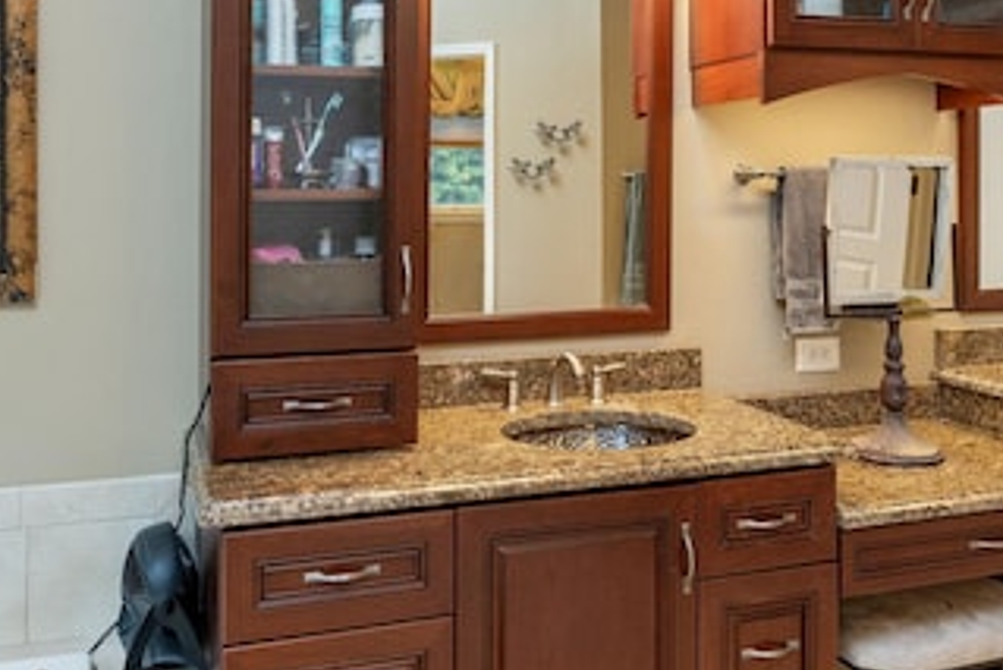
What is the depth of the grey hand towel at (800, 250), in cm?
258.9
